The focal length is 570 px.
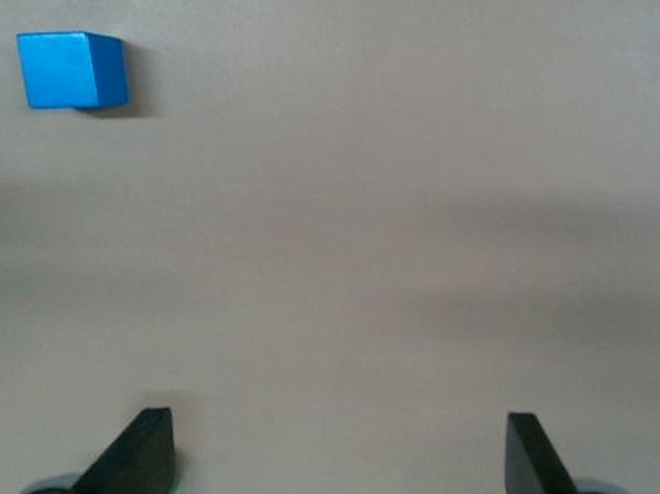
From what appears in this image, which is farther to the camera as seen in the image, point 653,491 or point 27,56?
point 653,491

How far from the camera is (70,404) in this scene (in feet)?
1.710

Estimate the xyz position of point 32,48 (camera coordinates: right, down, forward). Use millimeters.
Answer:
(-196, -132, 387)

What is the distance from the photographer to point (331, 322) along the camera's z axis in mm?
480

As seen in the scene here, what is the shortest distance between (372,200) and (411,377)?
0.159 metres

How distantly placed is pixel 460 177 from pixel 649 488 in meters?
0.344

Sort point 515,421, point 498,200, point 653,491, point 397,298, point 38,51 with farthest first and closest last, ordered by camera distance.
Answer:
point 653,491
point 397,298
point 498,200
point 38,51
point 515,421

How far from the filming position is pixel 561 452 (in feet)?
1.638

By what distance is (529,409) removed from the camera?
0.489 m

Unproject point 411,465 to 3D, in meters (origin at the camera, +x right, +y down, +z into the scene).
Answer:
(0.075, 0.197, 0.514)

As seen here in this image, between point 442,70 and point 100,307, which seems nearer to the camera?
point 442,70

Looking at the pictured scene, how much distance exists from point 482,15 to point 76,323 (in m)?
0.411

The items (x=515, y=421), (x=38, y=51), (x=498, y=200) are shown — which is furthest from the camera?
(x=498, y=200)

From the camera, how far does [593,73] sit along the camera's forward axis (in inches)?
15.95

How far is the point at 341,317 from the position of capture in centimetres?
47.8

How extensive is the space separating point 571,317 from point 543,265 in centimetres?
5.4

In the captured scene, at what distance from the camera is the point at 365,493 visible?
52.6 centimetres

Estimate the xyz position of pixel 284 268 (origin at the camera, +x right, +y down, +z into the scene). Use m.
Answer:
(-0.036, 0.017, 0.469)

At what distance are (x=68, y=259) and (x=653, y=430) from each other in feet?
1.720

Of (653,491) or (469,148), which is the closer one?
(469,148)

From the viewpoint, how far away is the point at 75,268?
0.483 m

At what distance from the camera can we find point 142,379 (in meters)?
0.509

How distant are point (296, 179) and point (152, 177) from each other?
11.3cm
